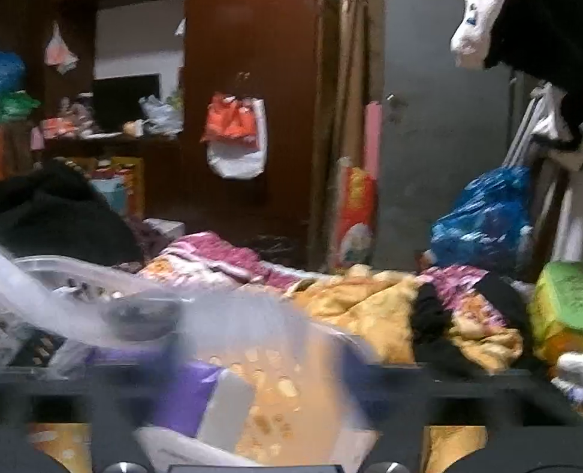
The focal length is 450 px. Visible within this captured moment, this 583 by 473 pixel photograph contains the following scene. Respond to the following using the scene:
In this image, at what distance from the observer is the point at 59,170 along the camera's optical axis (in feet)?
4.352

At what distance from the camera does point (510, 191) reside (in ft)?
4.717

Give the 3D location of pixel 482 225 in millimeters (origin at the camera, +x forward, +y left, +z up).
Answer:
(1337, -609, 36)

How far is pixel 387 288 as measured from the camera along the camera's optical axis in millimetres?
1086

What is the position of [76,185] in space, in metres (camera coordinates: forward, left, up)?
(1.340, 0.700, 0.168)

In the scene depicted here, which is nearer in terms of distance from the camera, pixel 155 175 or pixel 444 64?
pixel 444 64

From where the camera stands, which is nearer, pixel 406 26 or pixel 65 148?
pixel 406 26

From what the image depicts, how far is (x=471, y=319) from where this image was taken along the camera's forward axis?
97.7 centimetres

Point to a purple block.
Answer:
(181, 388)

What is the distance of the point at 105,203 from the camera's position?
55.42 inches

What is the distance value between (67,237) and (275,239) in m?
1.391

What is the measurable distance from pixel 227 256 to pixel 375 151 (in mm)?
1513

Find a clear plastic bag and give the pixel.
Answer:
(265, 316)

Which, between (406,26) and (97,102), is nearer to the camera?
(406,26)

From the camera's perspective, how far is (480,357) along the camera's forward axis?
86.7 cm

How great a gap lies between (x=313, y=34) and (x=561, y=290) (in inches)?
69.09

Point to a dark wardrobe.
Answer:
(253, 17)

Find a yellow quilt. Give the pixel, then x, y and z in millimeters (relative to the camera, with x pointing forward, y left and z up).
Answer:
[361,298], at (1090, -172, -152)

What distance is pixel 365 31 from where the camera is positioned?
242.8 cm

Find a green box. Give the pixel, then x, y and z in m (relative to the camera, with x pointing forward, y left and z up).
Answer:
(576, 304), at (0.868, -0.657, -0.152)

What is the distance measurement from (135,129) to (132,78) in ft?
1.381

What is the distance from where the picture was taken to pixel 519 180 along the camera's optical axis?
4.736ft
